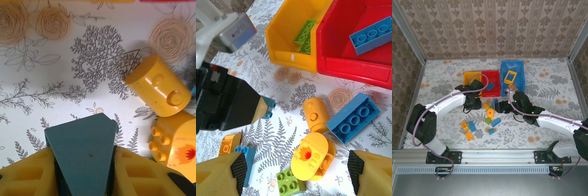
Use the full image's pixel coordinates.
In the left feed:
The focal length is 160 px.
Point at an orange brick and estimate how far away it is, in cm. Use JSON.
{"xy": [182, 150], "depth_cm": 13.4}
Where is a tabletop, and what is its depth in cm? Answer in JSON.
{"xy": [10, 60], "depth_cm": 14.2}
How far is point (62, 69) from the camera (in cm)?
14.5
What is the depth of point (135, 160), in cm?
7.3
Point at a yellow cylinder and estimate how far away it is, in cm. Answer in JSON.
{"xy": [157, 86], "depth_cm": 12.2}
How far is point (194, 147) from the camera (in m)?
0.133
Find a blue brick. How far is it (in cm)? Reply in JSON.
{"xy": [82, 150], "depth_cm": 7.6}
